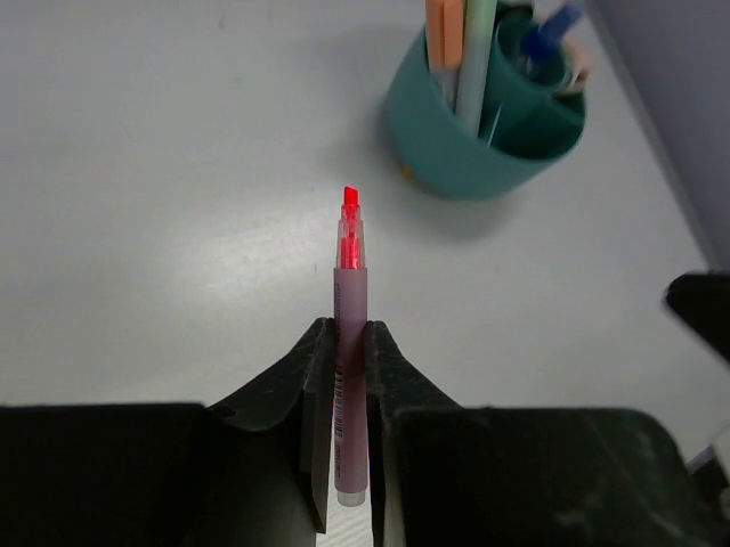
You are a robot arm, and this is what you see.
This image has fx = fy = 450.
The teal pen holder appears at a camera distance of 14.3 in.
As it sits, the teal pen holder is 4.5 in tall.
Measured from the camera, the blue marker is 11.7 in away.
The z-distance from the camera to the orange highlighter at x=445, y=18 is 10.8 in.
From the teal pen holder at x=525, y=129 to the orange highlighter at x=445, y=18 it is 4.9 in.
